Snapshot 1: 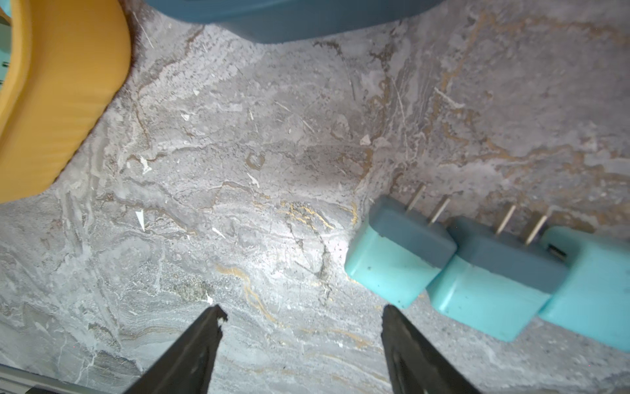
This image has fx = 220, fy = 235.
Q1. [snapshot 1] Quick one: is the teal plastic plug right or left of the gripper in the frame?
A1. right

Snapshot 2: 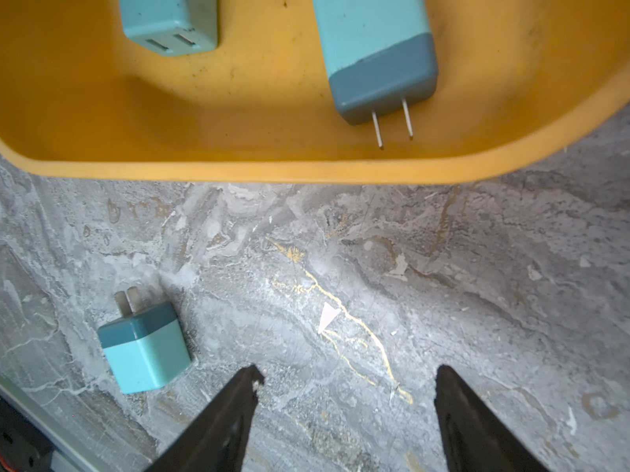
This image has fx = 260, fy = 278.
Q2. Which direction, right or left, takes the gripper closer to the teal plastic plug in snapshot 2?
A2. left

